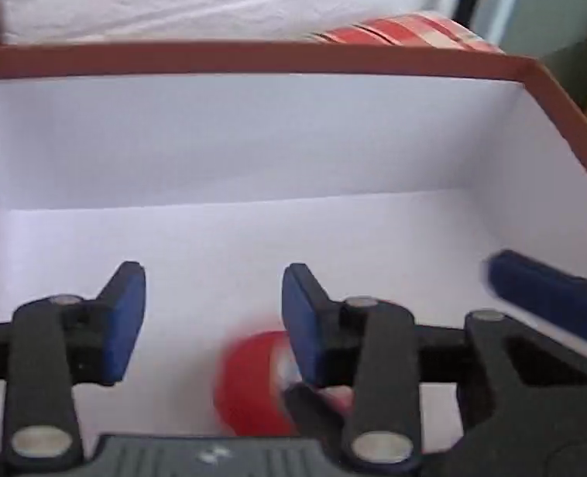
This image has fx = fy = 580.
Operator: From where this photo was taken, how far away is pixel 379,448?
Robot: approximately 65 mm
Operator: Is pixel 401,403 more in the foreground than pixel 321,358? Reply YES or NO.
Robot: YES
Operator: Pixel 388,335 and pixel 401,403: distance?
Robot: approximately 21 mm
